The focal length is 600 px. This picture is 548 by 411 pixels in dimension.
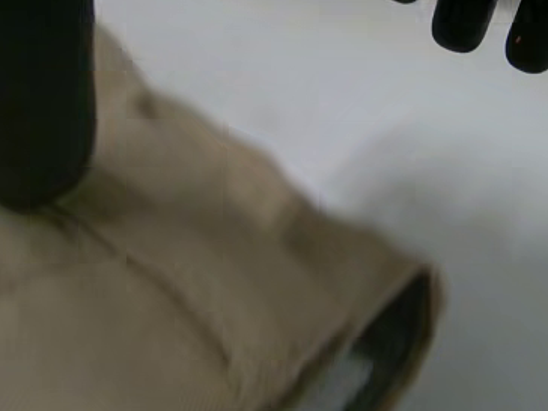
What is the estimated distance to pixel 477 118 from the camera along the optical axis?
0.365 m

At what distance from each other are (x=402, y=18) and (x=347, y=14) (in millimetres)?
46

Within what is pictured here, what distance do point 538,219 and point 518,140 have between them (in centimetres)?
7.1

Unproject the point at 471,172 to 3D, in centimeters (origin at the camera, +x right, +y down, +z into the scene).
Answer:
(11.1, -1.8, 32.6)

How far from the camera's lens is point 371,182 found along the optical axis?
32.3cm

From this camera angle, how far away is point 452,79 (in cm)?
40.1

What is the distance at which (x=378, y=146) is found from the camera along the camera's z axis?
0.348 metres

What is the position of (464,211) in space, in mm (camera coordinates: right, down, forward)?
(98, 3, 302)

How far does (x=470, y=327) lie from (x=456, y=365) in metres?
0.019

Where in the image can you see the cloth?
(18,353)

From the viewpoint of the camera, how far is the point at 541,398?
226mm

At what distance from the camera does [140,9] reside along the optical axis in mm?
496

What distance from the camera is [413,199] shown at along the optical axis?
0.311 metres

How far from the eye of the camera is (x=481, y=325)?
9.77 inches
